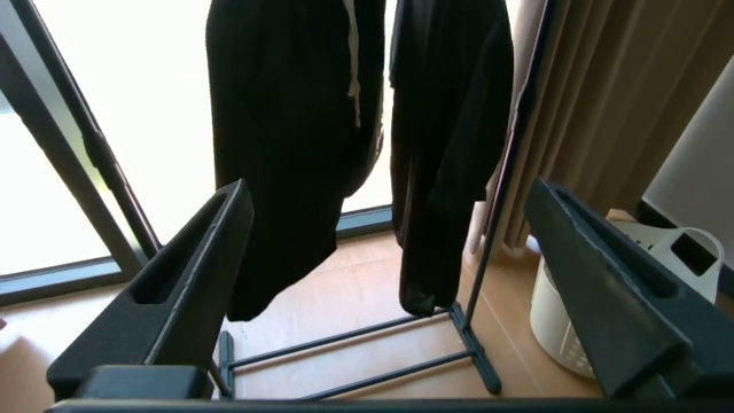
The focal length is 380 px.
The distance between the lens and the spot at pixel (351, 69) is 56 centimeters.
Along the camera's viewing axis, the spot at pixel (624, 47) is 95 centimeters out.
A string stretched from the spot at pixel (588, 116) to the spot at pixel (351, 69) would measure 88 centimeters.
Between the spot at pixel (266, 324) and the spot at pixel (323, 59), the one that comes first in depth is the spot at pixel (323, 59).
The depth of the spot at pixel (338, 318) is 126 centimeters.
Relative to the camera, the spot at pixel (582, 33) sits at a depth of 94 centimeters.
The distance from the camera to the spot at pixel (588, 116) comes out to 110 centimeters.
